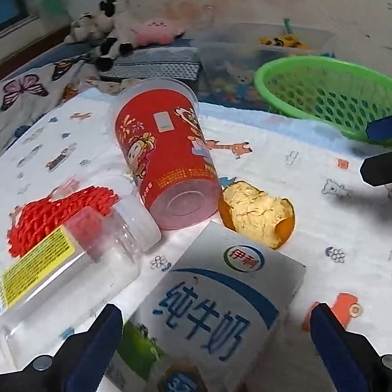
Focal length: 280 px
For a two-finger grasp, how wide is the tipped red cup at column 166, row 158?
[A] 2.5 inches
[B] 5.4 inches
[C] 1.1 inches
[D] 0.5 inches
A

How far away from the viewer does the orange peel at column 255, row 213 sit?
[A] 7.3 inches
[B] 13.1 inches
A

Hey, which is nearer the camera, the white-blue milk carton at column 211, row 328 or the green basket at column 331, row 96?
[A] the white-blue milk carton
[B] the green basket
A

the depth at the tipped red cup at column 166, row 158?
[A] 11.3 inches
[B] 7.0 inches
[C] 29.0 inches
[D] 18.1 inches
B

